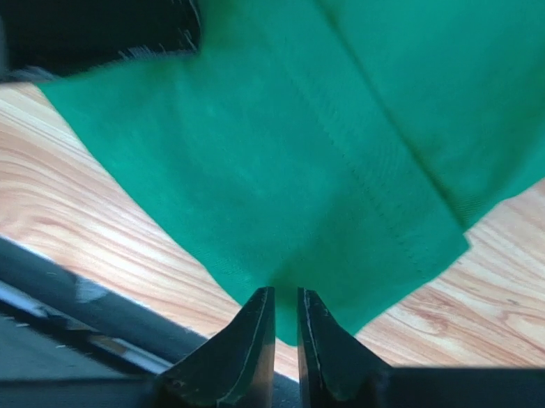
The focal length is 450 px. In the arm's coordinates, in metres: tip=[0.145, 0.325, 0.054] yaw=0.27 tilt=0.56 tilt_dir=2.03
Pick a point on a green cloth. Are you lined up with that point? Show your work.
Green cloth: pixel (315, 147)
Spot straight below the gripper: (295, 266)
Offset right in the picture ≈ 0.008 m
Offset up in the picture ≈ 0.048 m
Picture right, in the arm's axes = (cos(yaw), sin(yaw)) = (cos(0.27), sin(0.27)) = (0.964, 0.267)
Picture up, in the arm's axes = (-sin(yaw), cos(yaw)) = (-0.267, 0.964)
Move = offset right * picture right + offset up * picture up = 0.008 * (0.964, 0.267) + 0.048 * (-0.267, 0.964) = (-0.005, 0.048) m
Target = tip + move = (0.145, 0.325) + (-0.005, 0.048) = (0.140, 0.373) m
Distance to move = sqrt((-0.005)^2 + 0.048^2) = 0.048 m
Lined up (within 0.02 m)? 0.048 >= 0.02, so no
